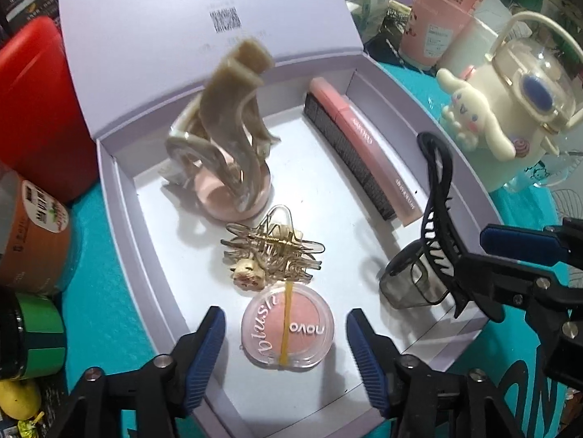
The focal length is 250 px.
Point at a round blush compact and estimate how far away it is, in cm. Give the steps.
Location: (296, 345)
Edge pixels: (242, 323), (334, 326)
Span in the image = sqrt((334 - 242)**2 + (326 - 323)**2) = 92 px
Actual span ~ 5.5 cm
Distance from the camera = focal length * actual span / span in the image = 250 * 5.5 / 92 = 14.9 cm
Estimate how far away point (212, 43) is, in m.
0.123
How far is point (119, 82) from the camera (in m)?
0.110
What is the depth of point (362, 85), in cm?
18.8
